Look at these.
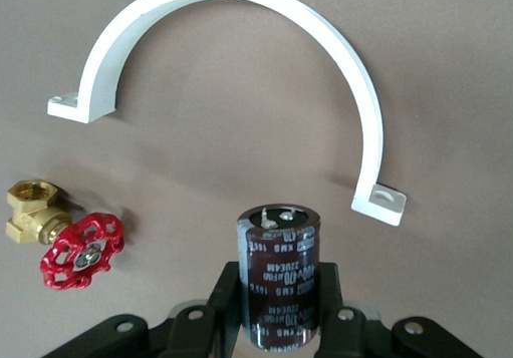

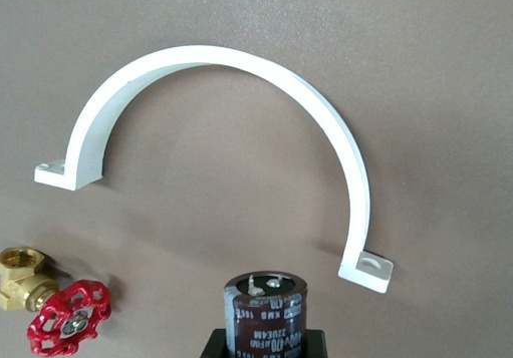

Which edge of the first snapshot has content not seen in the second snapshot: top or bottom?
Bottom.

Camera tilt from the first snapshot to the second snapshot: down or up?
Up.

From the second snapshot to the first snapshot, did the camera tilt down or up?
Down.

